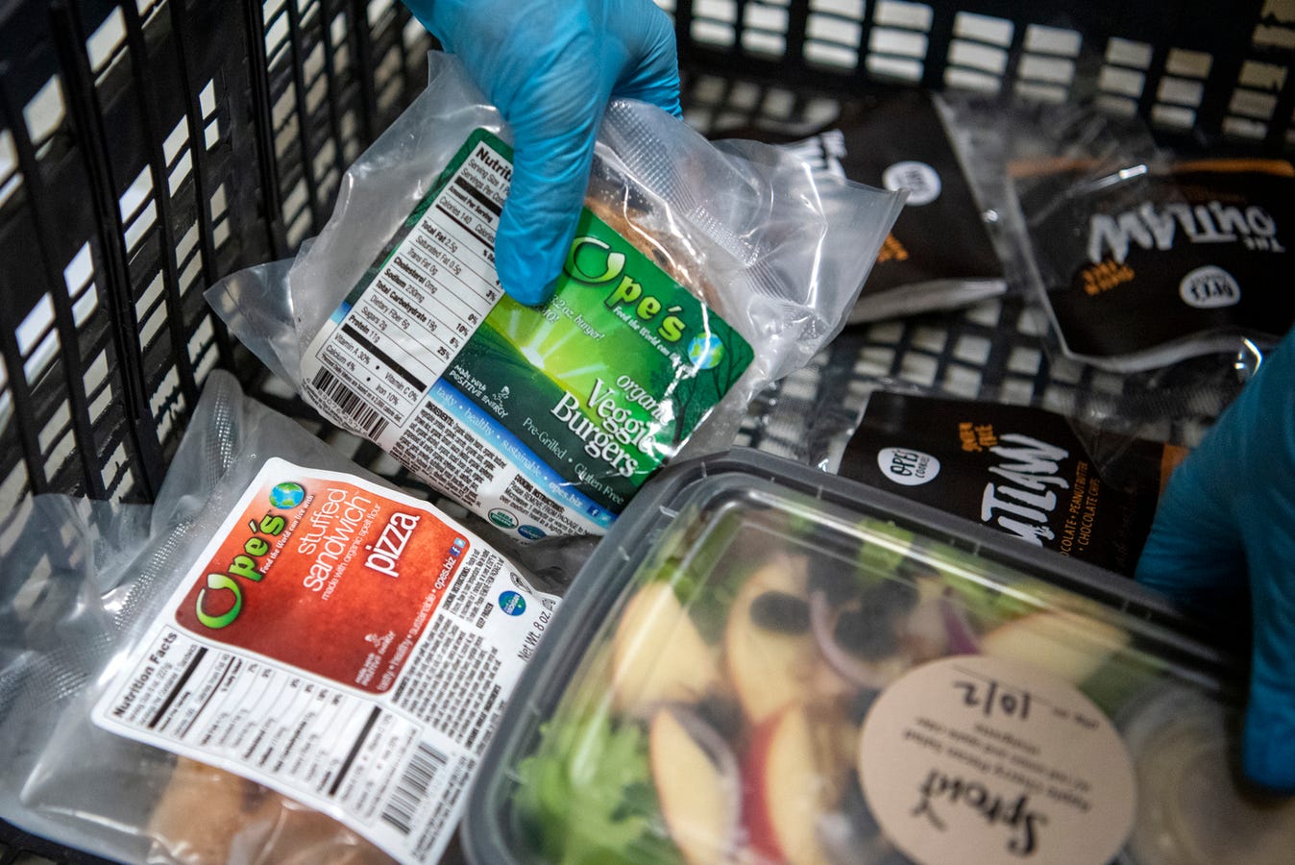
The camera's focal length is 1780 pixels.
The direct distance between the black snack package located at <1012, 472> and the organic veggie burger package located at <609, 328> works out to 18.0 cm.
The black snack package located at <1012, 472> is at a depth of 69.9 cm.
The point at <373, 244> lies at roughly 64.9 cm from the camera.
